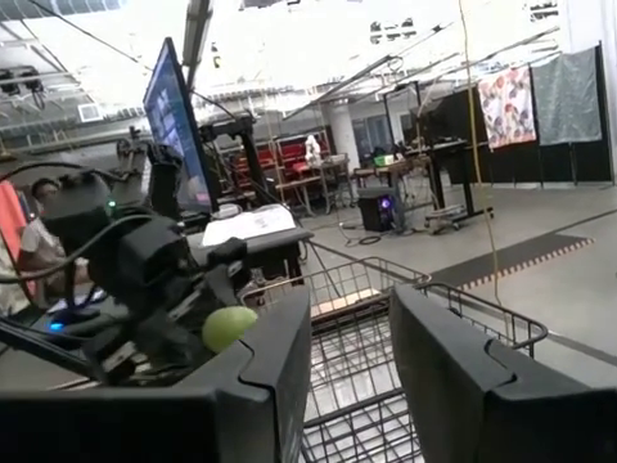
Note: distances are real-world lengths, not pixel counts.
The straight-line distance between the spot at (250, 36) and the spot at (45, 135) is 2.85 m.
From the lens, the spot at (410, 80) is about 5.69 m away.
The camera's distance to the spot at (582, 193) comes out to 4.98 m.
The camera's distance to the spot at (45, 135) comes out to 5.22 m.
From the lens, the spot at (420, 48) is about 5.53 m away.
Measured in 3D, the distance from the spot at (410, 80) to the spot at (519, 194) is 2.12 m.
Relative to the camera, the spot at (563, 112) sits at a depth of 5.19 m.
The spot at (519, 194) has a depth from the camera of 5.46 m.
